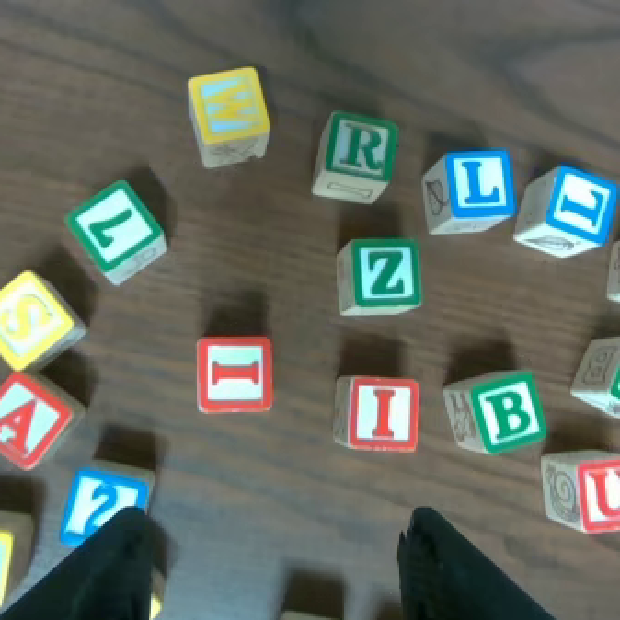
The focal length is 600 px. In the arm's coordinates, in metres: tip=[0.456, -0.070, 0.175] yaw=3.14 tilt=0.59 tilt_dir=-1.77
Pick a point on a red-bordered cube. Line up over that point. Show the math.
Red-bordered cube: pixel (236, 389)
Spot straight below the gripper: (216, 451)
Error right in the image ≈ 0.007 m
Error up in the image ≈ 0.028 m
Image right, in the arm's axes = (cos(yaw), sin(yaw)) = (cos(3.14), sin(3.14)) = (-1.000, 0.002)
Image up, in the arm's axes = (-sin(yaw), cos(yaw)) = (-0.002, -1.000)
Move = error right · image right + error up · image up = 0.007 · (-1.000, 0.002) + 0.028 · (-0.002, -1.000) = (-0.007, -0.028) m
New position = tip + move = (0.456, -0.070) + (-0.007, -0.028) = (0.449, -0.098) m
Length of the move = √((-0.007)² + (-0.028)²) = 0.029 m
Lined up to begin with (within 0.02 m)? 0.029 ≥ 0.02, so no
